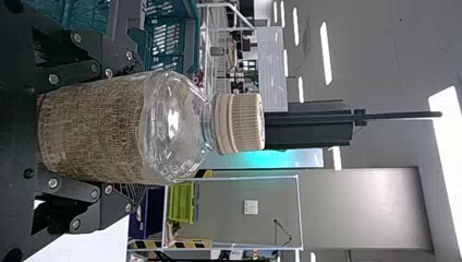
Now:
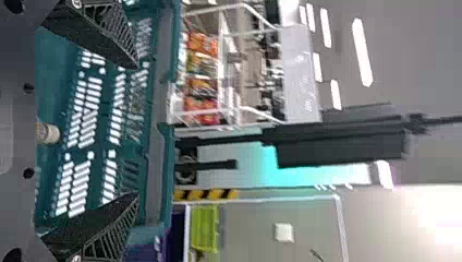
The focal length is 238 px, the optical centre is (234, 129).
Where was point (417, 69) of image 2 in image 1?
[368, 72]
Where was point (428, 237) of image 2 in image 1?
[364, 208]
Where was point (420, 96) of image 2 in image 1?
[368, 96]
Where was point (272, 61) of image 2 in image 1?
[244, 53]
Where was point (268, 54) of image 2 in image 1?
[240, 45]
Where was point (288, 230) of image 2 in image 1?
[254, 206]
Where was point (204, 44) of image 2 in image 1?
hidden
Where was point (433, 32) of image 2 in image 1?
[381, 42]
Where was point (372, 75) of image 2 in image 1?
[331, 74]
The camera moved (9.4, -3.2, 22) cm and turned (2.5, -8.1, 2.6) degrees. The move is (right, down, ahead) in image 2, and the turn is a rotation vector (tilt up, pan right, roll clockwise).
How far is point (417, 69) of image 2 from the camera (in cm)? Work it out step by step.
Same point in image 1: (368, 72)
Lens distortion: small
Without the rotation = (368, 72) rotated by (-2.5, 8.1, -2.6) degrees = (412, 71)
Disparity in x = 412 - 417 = -5 px, too small to triangulate
Depth by eye ≈ 273.2 cm
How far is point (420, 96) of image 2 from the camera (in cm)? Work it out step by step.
Same point in image 1: (368, 96)
Lens distortion: small
Without the rotation = (368, 96) rotated by (-2.5, 8.1, -2.6) degrees = (414, 96)
Disparity in x = 414 - 420 = -6 px, too small to triangulate
Depth by eye ≈ 269.7 cm
